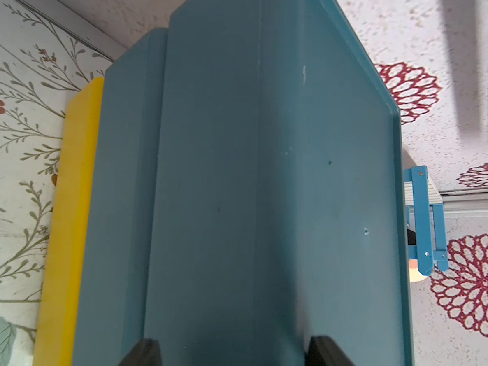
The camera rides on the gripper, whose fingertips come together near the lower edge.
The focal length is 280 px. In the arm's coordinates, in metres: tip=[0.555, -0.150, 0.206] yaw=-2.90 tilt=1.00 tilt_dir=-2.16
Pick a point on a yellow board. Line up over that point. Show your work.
Yellow board: at (70, 229)
Where the gripper would land: (241, 351)
Error right in the picture ~ -0.012 m
Error up in the picture ~ 0.042 m
Picture right, in the arm's axes = (cos(yaw), sin(yaw)) = (cos(-2.90), sin(-2.90)) = (-0.971, -0.239)
Picture up, in the arm's axes = (-sin(yaw), cos(yaw)) = (0.239, -0.971)
Move = error right * picture right + error up * picture up = -0.012 * (-0.971, -0.239) + 0.042 * (0.239, -0.971) = (0.022, -0.038) m
Goal = tip + move = (0.555, -0.150) + (0.022, -0.038) = (0.577, -0.188) m
Distance to move = sqrt(0.022**2 + (-0.038)**2) = 0.044 m
Already lined up (within 0.02 m)? 0.044 >= 0.02, so no
